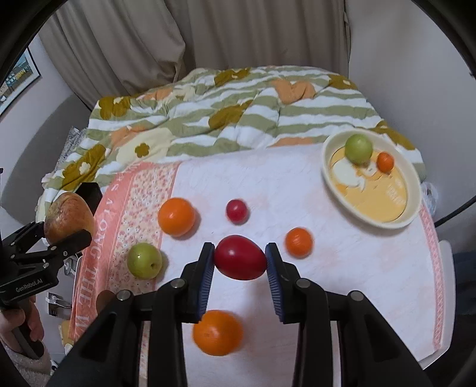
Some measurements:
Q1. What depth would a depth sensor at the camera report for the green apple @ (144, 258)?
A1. 21.4 cm

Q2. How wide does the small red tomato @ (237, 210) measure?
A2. 3.1 cm

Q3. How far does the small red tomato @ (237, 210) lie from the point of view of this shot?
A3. 24.9 cm

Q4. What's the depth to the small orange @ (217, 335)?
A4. 15.3 cm

